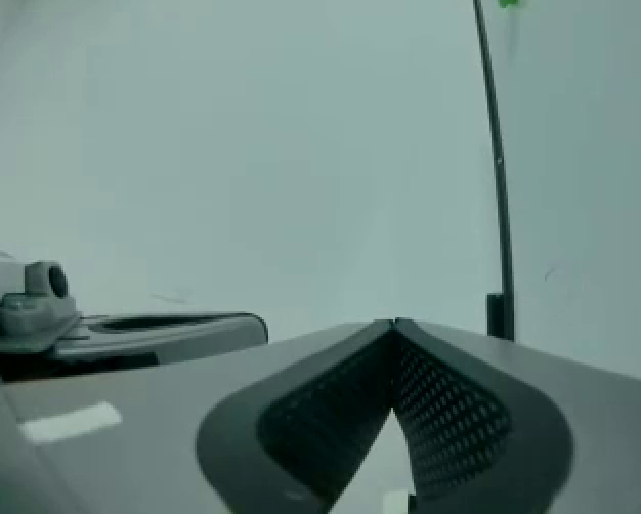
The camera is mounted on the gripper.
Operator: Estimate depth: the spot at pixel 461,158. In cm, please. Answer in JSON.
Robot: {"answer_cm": 60.9}
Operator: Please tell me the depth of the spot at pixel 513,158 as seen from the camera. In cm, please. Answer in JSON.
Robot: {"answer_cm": 19.1}
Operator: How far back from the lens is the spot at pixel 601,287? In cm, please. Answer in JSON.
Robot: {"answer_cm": 10.0}
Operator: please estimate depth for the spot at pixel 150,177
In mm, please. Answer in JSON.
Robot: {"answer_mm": 822}
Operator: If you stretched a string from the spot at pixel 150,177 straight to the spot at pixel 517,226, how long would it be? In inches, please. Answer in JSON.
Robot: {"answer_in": 35.2}
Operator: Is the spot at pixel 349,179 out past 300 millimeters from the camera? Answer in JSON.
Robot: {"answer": true}
